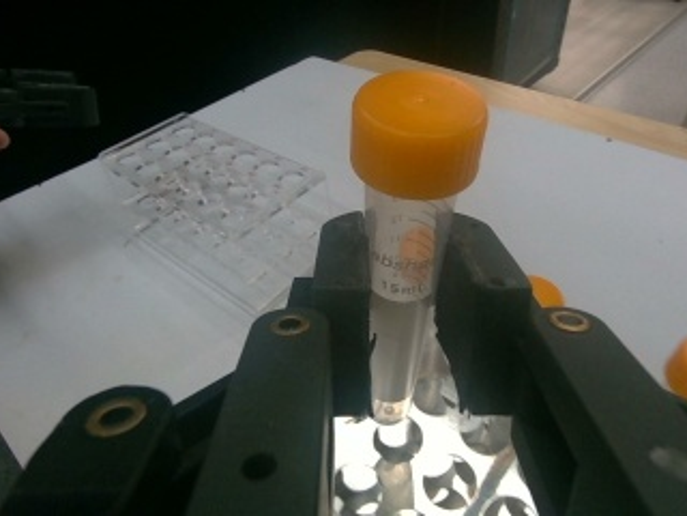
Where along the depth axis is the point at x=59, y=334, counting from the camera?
32.4 centimetres.

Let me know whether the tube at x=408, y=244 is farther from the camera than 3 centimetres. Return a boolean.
True

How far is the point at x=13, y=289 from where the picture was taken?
36.1 centimetres.

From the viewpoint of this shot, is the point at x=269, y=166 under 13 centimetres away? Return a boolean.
False

